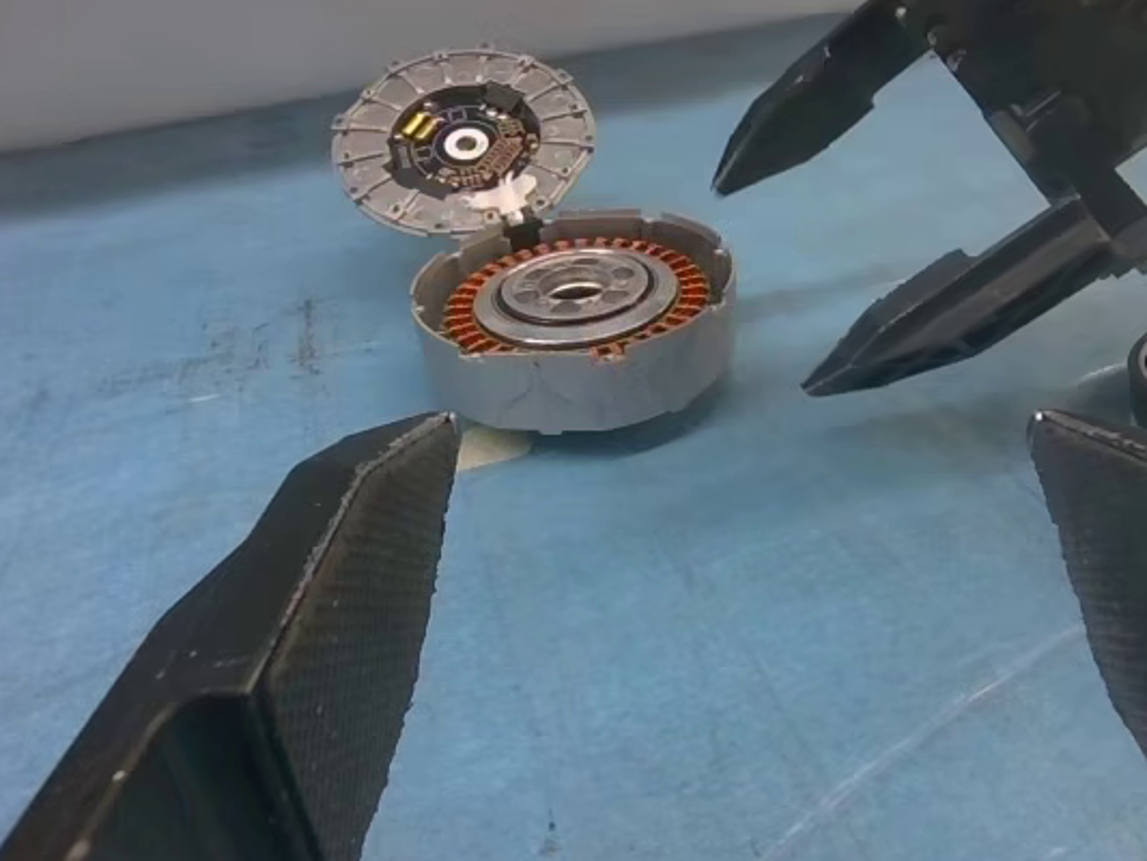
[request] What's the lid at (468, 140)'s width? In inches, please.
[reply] 3.6 inches wide.
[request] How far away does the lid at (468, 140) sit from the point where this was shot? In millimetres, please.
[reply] Around 309 millimetres.
